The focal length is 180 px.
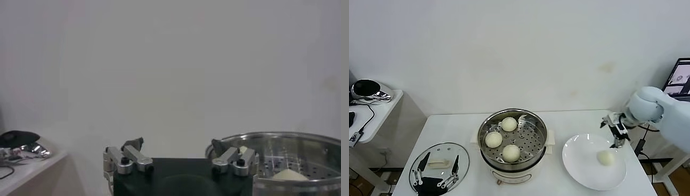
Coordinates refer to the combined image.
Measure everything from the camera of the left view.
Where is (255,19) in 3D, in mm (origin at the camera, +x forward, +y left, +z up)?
(667, -322, 303)

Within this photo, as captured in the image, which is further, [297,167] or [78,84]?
[78,84]

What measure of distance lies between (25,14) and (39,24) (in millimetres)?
54

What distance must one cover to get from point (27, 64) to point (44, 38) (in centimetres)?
11.8

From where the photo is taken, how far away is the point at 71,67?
649 millimetres

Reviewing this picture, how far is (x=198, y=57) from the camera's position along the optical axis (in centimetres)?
67.1

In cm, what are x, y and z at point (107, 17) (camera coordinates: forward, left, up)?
(63.0, 23.0, 29.2)

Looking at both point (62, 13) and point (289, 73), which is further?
point (289, 73)

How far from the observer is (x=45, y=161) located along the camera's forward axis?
58.0cm

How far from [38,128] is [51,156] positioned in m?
0.135

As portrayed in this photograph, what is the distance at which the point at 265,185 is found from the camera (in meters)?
0.274

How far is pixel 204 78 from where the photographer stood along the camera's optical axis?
68.5cm

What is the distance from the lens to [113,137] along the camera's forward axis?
691mm

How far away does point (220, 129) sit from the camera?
28.21 inches

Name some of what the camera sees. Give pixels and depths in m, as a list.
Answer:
- steamer [298, 140]: 0.463 m

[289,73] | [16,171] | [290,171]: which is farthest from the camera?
[289,73]

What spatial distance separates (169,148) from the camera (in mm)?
710

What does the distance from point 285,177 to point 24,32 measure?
89.1cm
